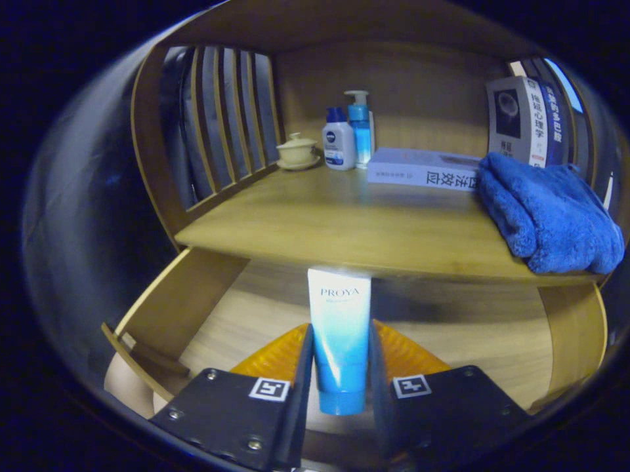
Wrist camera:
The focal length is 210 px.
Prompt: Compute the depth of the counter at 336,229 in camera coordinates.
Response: 0.194 meters

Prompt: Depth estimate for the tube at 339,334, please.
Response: 0.126 meters

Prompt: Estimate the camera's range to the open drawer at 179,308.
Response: 0.223 meters

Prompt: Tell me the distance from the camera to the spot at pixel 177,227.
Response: 0.246 meters

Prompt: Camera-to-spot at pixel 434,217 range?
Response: 0.188 meters

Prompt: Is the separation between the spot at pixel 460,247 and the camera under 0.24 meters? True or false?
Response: true

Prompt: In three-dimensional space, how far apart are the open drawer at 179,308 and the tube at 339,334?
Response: 0.219 meters

